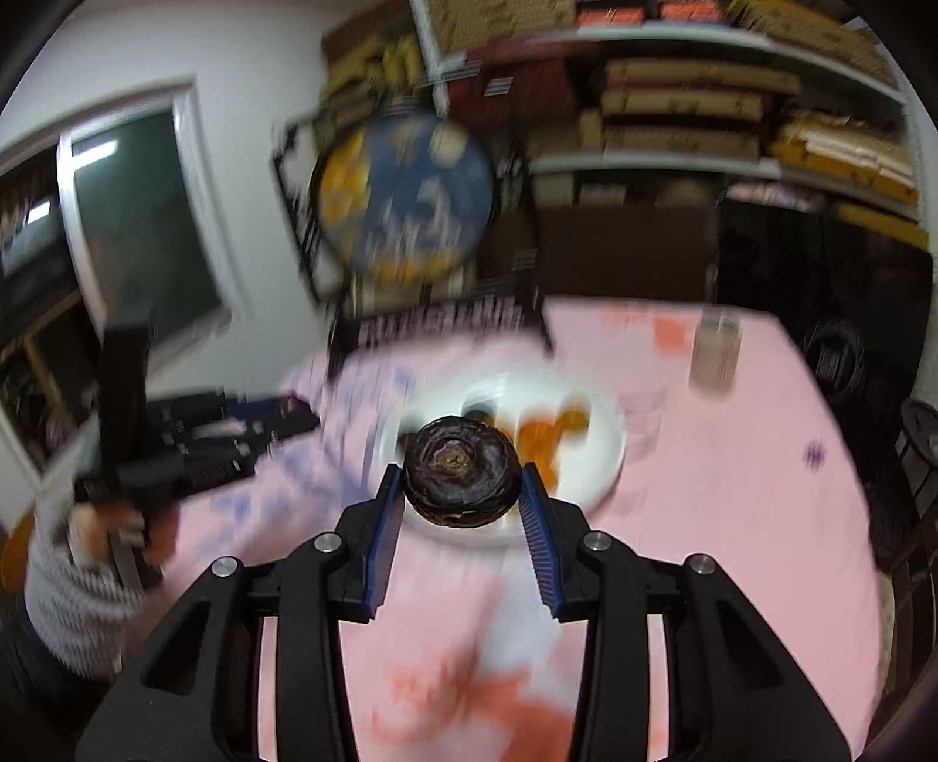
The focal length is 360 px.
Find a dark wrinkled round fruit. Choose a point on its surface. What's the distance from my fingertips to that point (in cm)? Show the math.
Where the fingertips would meet: at (467, 482), depth ≈ 12.9 cm
Dark wrinkled round fruit: at (461, 478), depth ≈ 11.5 cm
Ahead = object depth − fingertip depth = 11.5 − 12.9 = -1.4 cm
Right of the fingertips ≈ -0.2 cm
Down from the fingertips ≈ -0.5 cm
Straight-line distance = √(ahead² + right² + down²) = √((-1.4)² + (-0.2)² + (-0.5)²) = 1.5 cm
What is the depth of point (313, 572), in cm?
6.5
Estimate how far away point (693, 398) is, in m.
0.377
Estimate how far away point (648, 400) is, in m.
0.394
